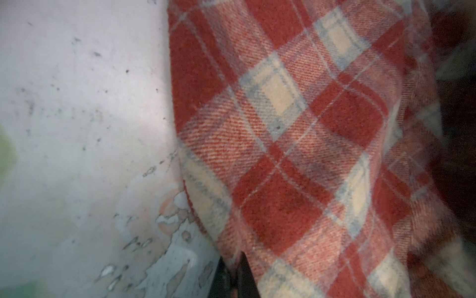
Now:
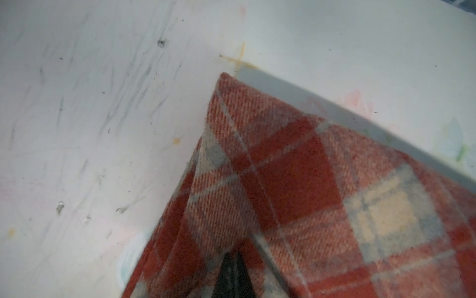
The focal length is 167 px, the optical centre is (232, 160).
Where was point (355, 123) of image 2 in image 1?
out of view
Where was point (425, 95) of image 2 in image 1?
out of view
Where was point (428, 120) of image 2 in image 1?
out of view
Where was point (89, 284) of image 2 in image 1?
out of view
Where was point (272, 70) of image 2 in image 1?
out of view
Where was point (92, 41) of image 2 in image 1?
out of view
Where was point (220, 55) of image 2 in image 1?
out of view
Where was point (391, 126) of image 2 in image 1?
out of view
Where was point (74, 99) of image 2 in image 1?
out of view
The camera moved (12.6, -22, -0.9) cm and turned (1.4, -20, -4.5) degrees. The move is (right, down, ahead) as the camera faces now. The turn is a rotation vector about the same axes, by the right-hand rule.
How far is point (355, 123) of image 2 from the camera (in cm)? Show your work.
In image 1: out of view, so can't triangulate
Depth by eye ≈ 13.1 cm
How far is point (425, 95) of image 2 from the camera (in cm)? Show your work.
In image 1: out of view, so can't triangulate
Depth by eye ≈ 13.6 cm
